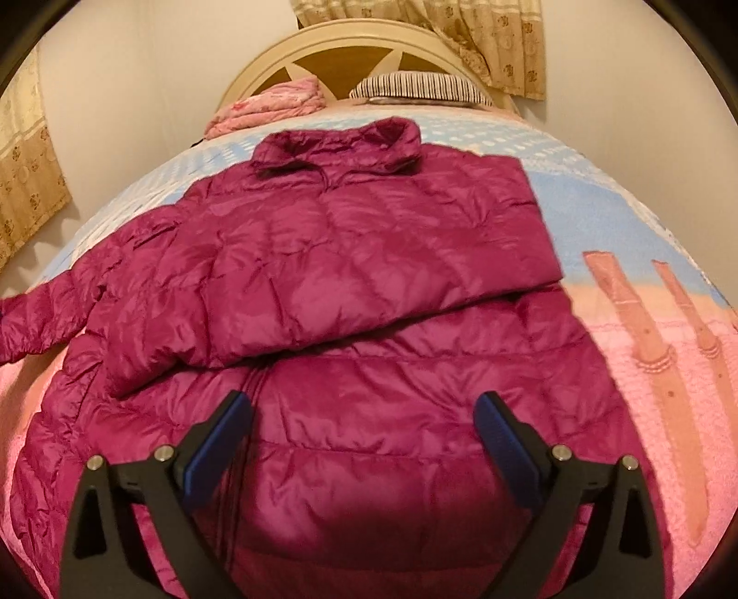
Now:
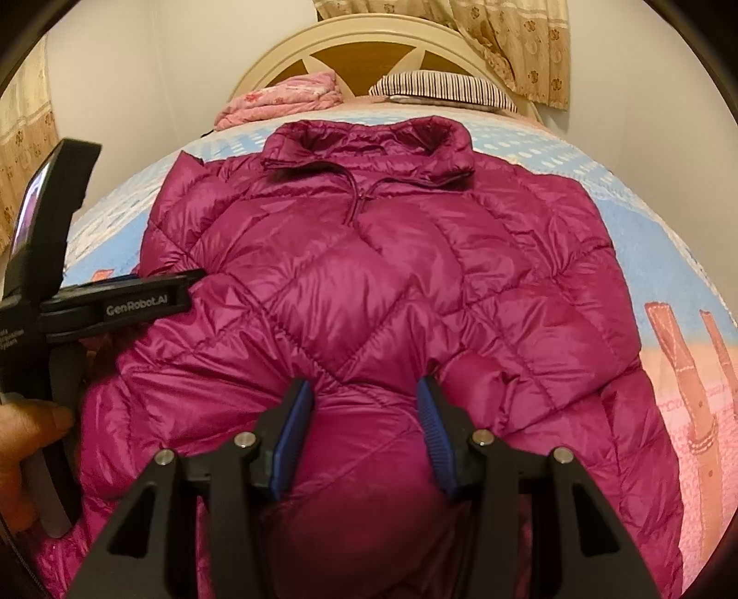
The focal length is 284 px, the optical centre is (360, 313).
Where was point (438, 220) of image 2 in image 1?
[381, 194]
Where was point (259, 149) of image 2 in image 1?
[249, 155]
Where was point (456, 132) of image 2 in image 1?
[408, 127]
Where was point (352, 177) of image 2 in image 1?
[324, 172]
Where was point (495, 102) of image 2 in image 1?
[469, 98]
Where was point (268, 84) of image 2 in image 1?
[253, 93]
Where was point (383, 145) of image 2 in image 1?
[353, 145]
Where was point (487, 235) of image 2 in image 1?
[419, 201]
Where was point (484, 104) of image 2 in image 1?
[459, 100]
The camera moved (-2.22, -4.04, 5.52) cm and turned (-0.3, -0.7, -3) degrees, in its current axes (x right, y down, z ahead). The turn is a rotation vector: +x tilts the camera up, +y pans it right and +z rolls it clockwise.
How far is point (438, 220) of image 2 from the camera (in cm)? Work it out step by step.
Match in image 1: (381, 194)
Lens distortion: too large to triangulate
Estimated depth ≈ 16.3 cm
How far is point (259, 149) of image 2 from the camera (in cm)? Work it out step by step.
Match in image 1: (249, 155)
Lens distortion: too large to triangulate
Estimated depth ≈ 49.6 cm
